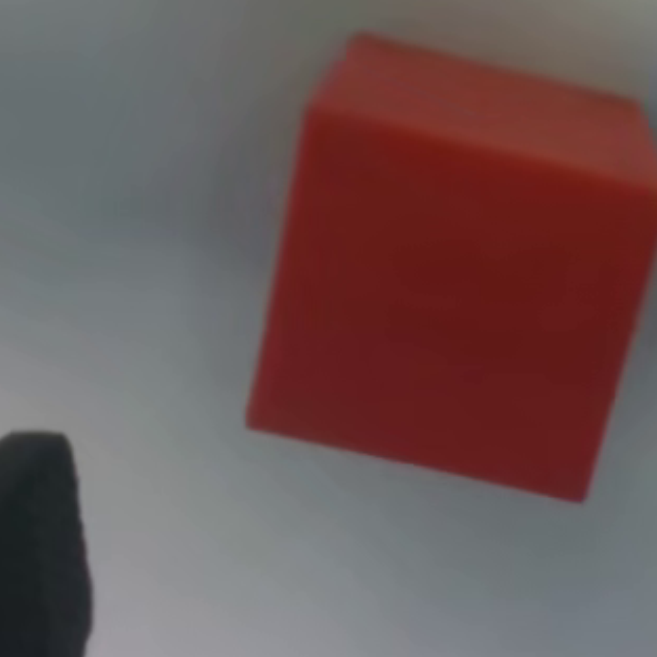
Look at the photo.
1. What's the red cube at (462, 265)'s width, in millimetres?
Looks like 41 millimetres.
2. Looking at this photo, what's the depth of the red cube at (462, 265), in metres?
That's 0.144 metres.
